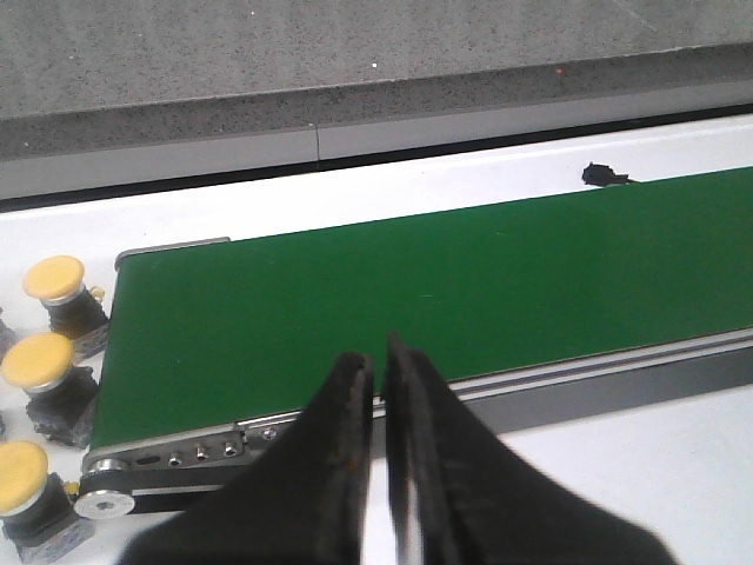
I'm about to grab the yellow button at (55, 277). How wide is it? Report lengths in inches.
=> 1.4 inches, roughly.
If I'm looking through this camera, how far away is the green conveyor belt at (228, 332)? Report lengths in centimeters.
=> It's roughly 36.0 centimeters from the lens.
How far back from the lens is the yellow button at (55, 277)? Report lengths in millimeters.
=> 390 millimeters or so.
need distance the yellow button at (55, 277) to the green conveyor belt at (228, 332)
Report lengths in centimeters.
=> It comes to 13.1 centimeters.
